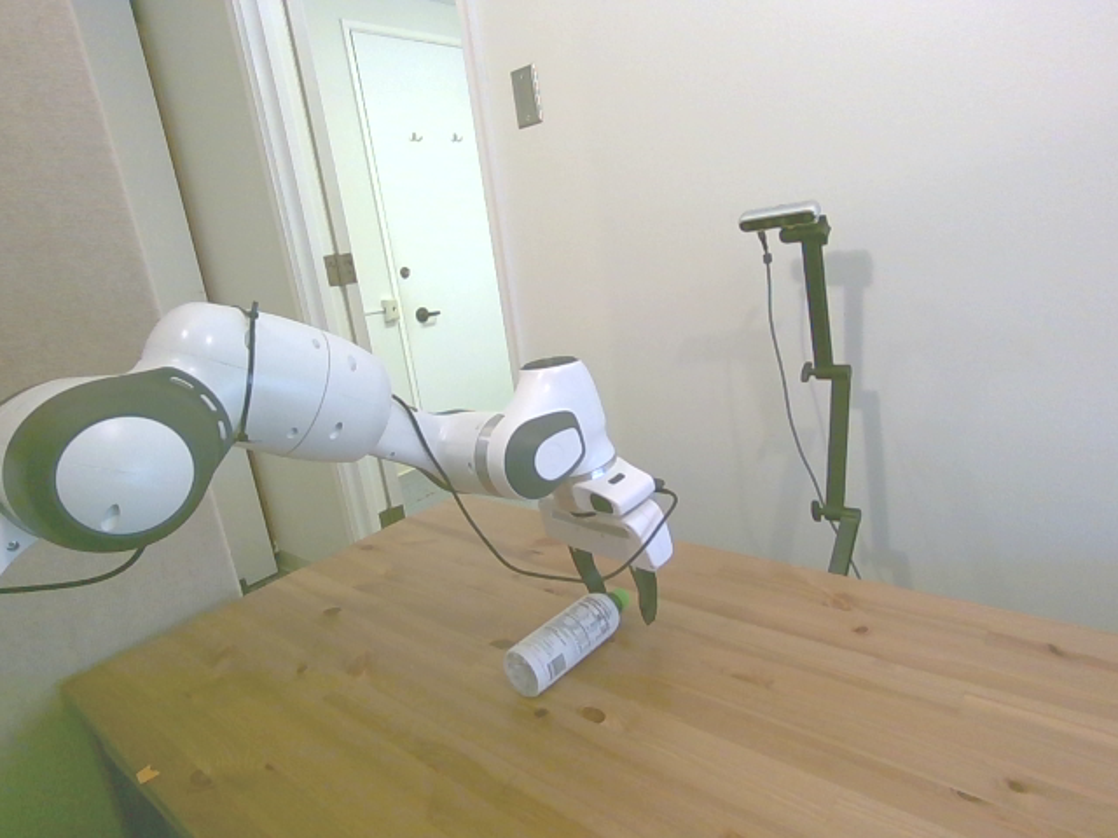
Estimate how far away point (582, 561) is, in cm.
89.8
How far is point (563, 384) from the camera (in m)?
0.748
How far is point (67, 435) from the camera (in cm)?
37.6
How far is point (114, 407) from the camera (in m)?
0.393
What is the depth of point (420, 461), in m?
0.749
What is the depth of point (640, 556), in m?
0.783
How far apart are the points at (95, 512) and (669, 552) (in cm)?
56.2
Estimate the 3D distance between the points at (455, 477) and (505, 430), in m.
0.097
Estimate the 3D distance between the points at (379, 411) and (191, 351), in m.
0.147
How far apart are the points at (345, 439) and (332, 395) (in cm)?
4.0
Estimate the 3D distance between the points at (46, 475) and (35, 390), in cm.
9.3
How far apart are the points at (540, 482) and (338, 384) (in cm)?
24.6
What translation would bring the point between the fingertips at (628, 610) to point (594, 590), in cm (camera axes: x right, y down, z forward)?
-4.2, -2.0, 1.9
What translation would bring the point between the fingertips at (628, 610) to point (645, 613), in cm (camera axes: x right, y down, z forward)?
1.6, -0.9, -4.8
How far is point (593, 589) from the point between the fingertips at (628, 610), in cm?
5.3
